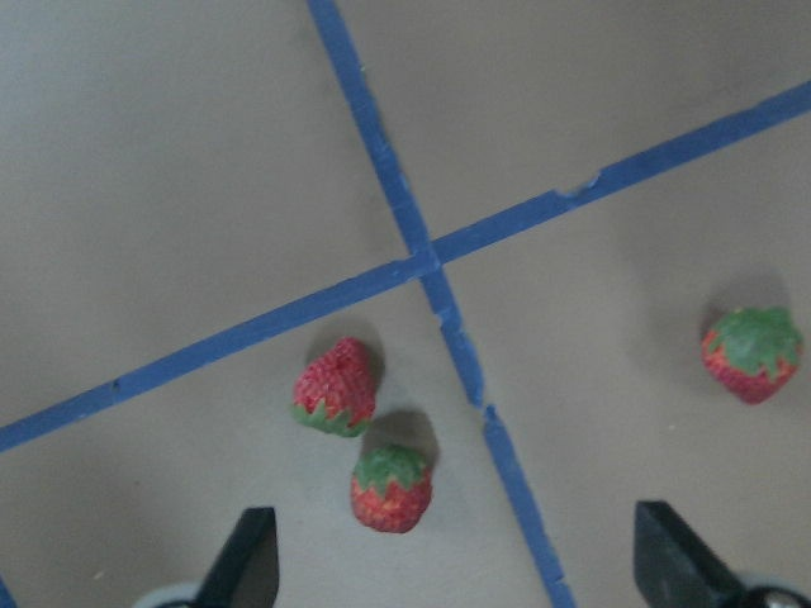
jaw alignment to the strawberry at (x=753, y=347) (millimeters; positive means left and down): -104, -40
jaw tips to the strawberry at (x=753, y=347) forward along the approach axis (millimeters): 42
